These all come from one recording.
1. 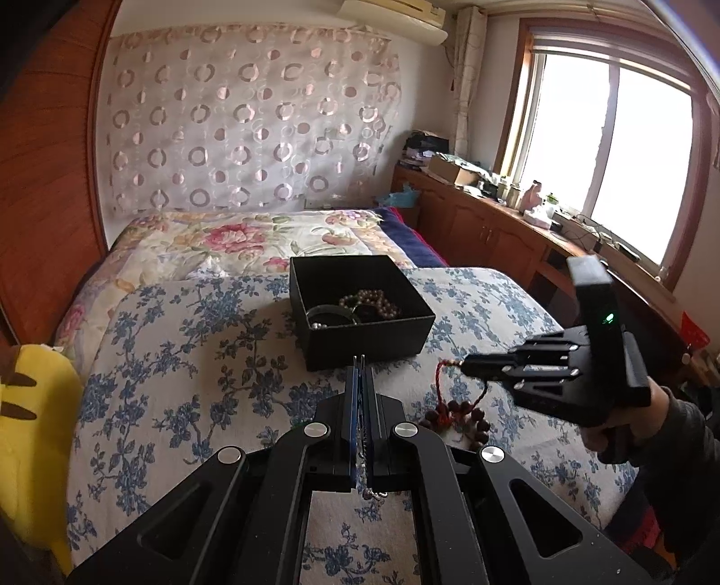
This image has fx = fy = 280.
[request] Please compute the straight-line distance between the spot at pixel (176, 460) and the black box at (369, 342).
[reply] 0.203 m
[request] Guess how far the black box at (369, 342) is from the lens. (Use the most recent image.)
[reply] 0.258 m
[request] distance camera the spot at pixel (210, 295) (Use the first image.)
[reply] 0.325 m
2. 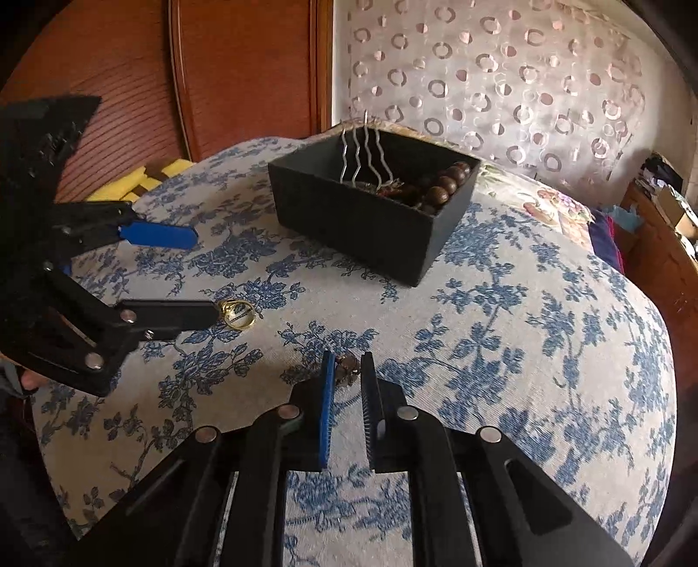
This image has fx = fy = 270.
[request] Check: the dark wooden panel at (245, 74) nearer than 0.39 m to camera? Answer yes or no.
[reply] no
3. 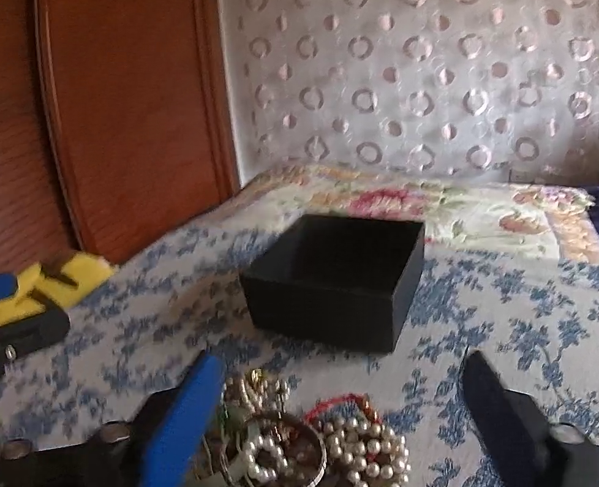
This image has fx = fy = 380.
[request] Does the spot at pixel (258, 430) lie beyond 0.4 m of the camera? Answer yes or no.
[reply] no
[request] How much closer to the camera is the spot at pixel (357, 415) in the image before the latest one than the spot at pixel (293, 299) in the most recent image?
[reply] 0.167 m
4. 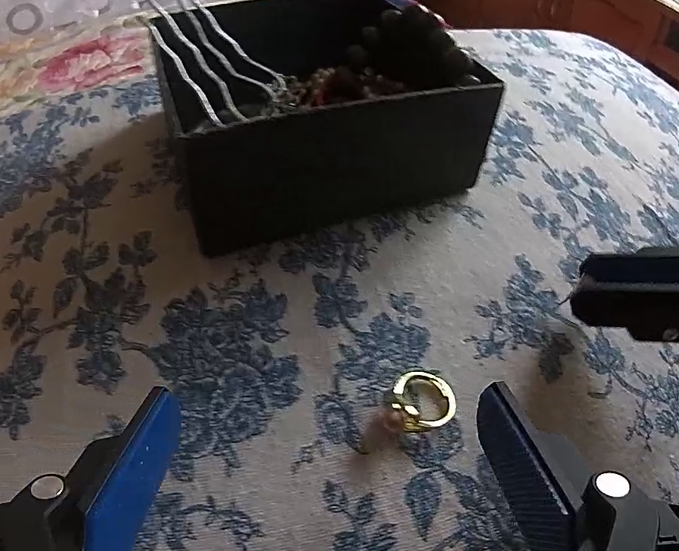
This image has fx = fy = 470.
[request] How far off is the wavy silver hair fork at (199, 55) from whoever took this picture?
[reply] 0.198 m
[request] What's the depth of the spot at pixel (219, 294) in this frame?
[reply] 0.166 m
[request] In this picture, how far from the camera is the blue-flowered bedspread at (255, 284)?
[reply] 0.170 m
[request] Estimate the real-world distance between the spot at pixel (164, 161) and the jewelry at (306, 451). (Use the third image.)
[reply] 1.186 m
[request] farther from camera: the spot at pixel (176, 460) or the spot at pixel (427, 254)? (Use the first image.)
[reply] the spot at pixel (427, 254)
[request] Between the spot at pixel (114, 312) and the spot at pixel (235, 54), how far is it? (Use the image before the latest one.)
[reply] 2.257 m
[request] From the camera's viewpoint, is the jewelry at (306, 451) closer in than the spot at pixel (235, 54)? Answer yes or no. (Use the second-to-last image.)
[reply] yes
